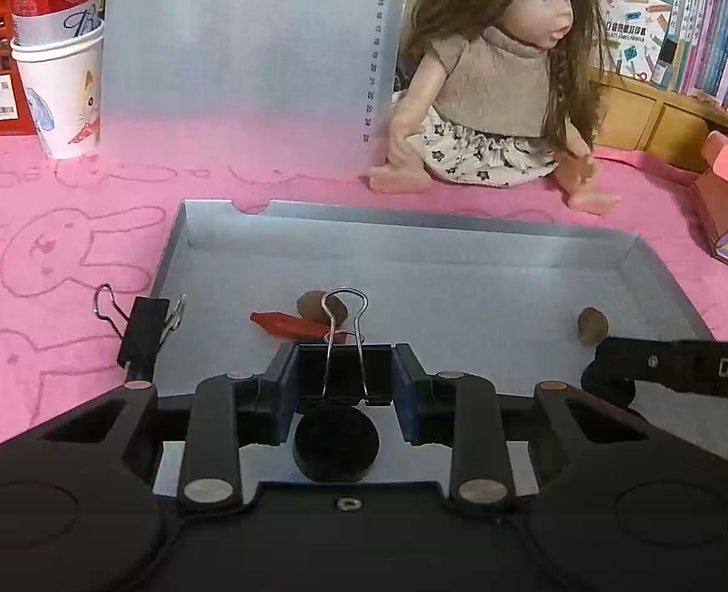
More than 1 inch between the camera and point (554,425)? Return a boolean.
true
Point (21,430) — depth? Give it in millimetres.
161 millimetres
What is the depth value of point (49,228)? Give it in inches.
9.8 inches
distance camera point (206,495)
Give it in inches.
2.4 inches
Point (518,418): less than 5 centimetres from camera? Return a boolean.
false
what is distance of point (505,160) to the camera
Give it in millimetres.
379 millimetres
